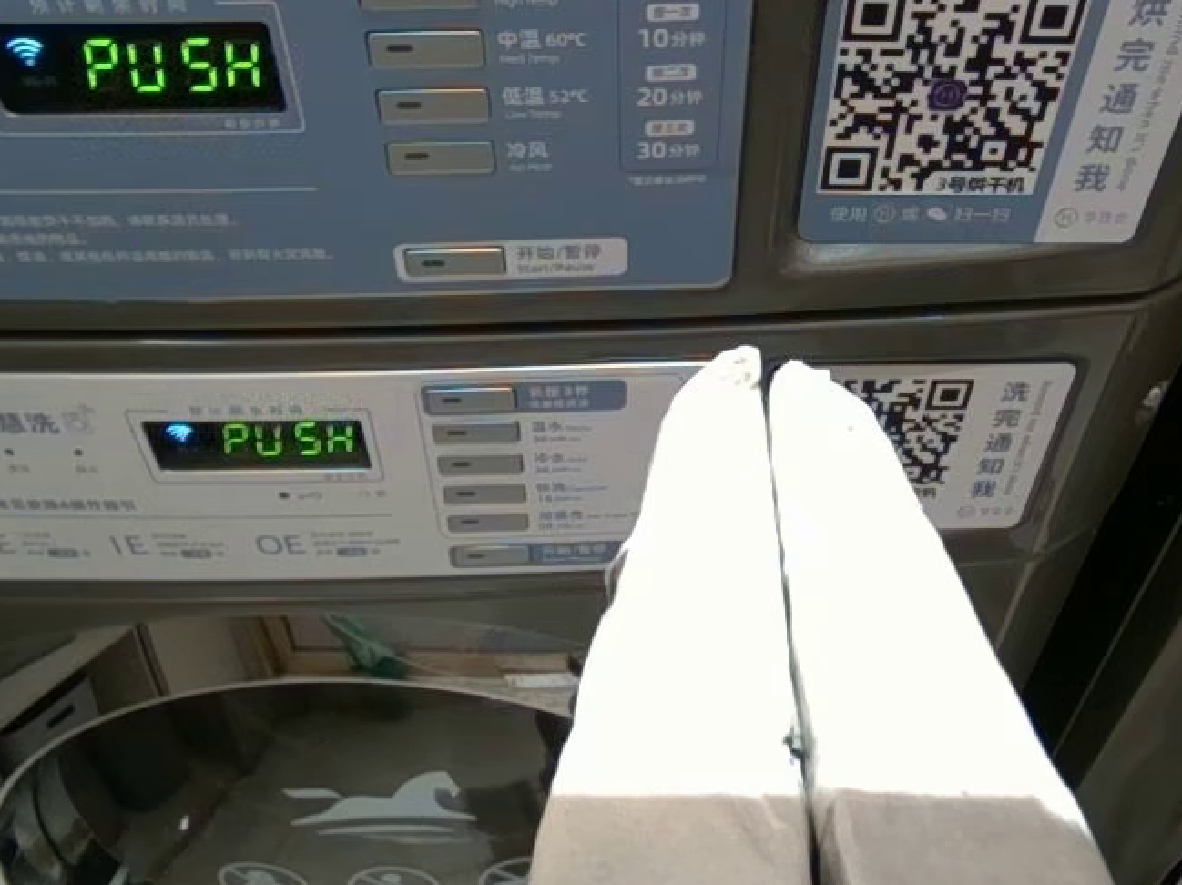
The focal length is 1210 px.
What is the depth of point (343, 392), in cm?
36.9
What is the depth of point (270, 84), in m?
0.289
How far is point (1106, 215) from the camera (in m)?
0.345
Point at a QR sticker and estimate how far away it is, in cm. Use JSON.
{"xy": [957, 50], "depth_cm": 30.2}
